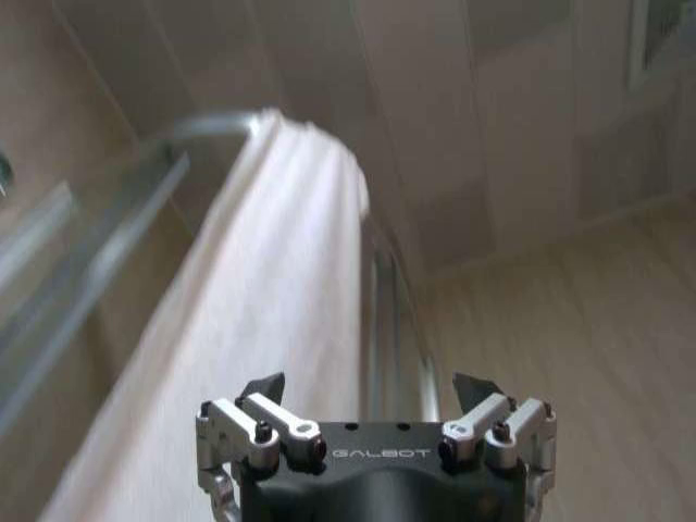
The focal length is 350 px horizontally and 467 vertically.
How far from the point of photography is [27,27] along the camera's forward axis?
1026mm

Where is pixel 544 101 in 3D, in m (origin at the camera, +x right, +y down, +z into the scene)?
(0.631, -0.405, 1.159)

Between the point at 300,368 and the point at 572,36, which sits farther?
the point at 572,36

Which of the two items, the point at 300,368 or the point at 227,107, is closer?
the point at 300,368

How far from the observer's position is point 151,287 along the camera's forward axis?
125.9 cm

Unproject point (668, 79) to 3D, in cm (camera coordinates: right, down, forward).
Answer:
(99.7, -44.0, 111.6)

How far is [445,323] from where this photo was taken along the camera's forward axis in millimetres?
1384

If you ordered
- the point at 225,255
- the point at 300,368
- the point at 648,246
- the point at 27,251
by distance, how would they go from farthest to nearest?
the point at 648,246
the point at 27,251
the point at 225,255
the point at 300,368

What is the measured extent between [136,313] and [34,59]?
24.55 inches

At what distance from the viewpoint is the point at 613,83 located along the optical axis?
3.685ft

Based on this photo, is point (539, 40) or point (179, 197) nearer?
point (539, 40)

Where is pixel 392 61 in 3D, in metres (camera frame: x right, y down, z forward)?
(0.127, -0.487, 1.123)

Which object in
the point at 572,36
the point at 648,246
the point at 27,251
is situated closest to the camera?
the point at 27,251

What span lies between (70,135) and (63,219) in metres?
0.238

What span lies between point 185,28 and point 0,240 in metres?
0.664

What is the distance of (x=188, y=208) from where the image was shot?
4.684 feet

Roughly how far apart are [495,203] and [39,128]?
4.866ft

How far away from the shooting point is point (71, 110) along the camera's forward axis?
1.099 meters

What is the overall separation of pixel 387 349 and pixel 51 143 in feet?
3.487

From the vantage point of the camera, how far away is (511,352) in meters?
1.193

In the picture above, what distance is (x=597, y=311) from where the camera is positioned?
3.831 feet

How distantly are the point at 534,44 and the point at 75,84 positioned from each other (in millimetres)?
1447

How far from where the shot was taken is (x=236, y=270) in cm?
52.9
